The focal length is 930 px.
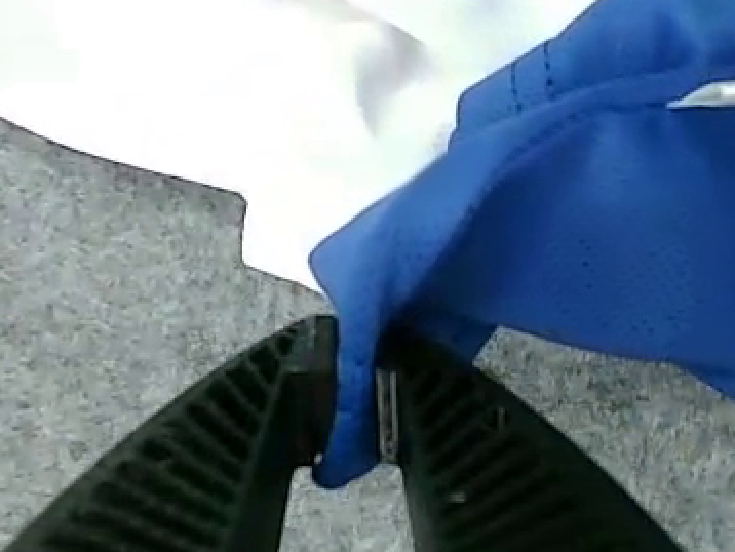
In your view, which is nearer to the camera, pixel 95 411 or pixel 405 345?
pixel 405 345

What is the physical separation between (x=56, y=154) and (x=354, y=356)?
0.104 metres

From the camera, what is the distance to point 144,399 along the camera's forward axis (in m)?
0.206

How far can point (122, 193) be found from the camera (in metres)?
0.197

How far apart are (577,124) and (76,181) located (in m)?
0.115

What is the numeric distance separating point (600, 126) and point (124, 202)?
0.359 ft

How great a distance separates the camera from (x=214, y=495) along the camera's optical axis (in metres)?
0.098

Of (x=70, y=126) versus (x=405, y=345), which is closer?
(x=405, y=345)

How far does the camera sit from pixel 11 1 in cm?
16.5

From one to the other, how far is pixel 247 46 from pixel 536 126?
0.057 m

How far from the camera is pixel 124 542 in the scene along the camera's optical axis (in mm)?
91

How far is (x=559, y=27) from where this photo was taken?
0.147 meters

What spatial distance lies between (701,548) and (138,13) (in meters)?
0.154

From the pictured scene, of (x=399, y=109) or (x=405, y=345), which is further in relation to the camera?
(x=399, y=109)

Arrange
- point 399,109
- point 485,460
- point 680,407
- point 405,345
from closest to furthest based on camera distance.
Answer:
1. point 485,460
2. point 405,345
3. point 399,109
4. point 680,407

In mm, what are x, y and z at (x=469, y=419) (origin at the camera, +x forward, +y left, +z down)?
(109, -12, 16)

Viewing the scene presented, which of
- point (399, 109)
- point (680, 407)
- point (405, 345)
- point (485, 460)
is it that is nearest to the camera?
point (485, 460)

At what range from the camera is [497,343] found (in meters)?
0.194

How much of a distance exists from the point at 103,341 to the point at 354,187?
78 millimetres

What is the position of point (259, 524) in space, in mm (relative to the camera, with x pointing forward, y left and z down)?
(104, 12, 27)

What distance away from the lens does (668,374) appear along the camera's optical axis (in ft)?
0.630

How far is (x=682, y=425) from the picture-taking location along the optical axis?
194mm

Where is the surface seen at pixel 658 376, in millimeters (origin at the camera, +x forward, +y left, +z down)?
(192, -59, 20)
